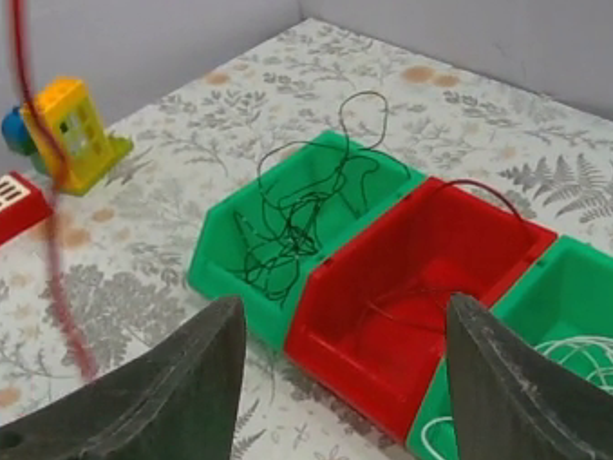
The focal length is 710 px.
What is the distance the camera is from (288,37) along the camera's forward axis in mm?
985

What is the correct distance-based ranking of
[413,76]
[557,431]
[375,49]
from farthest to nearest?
[375,49] > [413,76] > [557,431]

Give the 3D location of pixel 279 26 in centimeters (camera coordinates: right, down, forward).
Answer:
(-3.8, -29.4, 102.8)

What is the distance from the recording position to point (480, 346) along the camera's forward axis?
0.110 meters

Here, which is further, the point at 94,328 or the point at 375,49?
the point at 375,49

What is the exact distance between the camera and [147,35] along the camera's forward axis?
90.5 centimetres

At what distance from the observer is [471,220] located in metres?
0.550

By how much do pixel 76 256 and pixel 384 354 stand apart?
327 millimetres

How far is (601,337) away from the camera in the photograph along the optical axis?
0.503m

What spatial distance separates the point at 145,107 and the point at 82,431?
33.59 inches

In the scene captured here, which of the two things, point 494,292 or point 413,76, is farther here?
point 413,76

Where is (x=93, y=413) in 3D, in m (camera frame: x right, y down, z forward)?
(-0.025, 0.022, 0.085)

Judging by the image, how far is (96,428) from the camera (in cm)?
8.0

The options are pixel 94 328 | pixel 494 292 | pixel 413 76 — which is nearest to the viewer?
pixel 494 292

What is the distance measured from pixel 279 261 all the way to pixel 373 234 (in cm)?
10.3

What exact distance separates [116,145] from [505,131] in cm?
43.1

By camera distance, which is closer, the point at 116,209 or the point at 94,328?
the point at 94,328

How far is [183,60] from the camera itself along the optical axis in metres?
0.955

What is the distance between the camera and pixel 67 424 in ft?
0.268

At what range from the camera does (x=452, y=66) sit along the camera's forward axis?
858mm

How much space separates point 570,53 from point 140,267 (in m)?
0.484

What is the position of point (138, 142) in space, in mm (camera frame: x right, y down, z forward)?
(-195, -102, 839)

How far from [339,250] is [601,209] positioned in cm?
26.7
